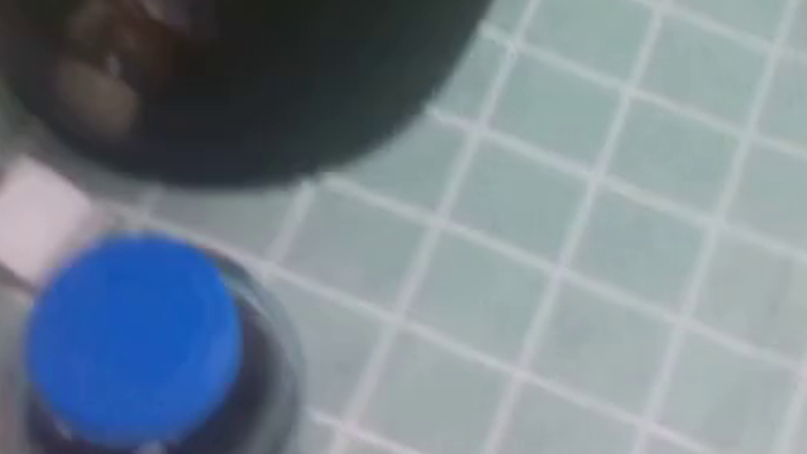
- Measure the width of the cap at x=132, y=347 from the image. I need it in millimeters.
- 47 millimeters wide.
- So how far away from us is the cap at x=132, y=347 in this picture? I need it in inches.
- About 13.1 inches from the camera.
